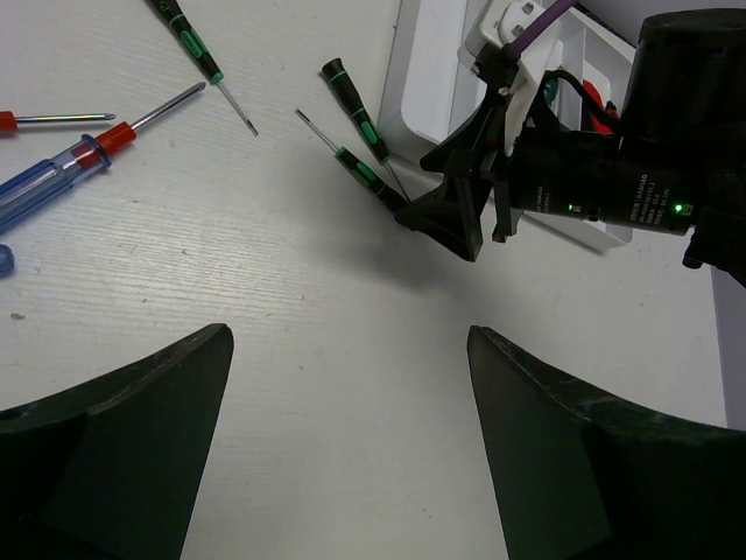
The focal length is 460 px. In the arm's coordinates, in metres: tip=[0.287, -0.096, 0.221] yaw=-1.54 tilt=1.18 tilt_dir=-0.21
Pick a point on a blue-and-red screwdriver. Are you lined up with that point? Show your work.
Blue-and-red screwdriver: pixel (70, 163)
Spot straight below the gripper: (207, 364)
Gap right in the image ≈ -0.098 m
Gap up in the image ≈ 0.120 m
Image right, in the arm's axes = (cos(yaw), sin(yaw)) = (cos(-1.54), sin(-1.54)) = (0.031, -1.000)
Image up, in the arm's axes = (-sin(yaw), cos(yaw)) = (1.000, 0.031)
Move = gap right × image right + gap up × image up = -0.098 × (0.031, -1.000) + 0.120 × (1.000, 0.031) = (0.117, 0.102) m
Target = tip + move = (0.287, -0.096) + (0.117, 0.102) = (0.404, 0.006) m
Distance to move = √(0.117² + 0.102²) = 0.155 m
Lined up (within 0.02 m)? 0.155 ≥ 0.02, so no
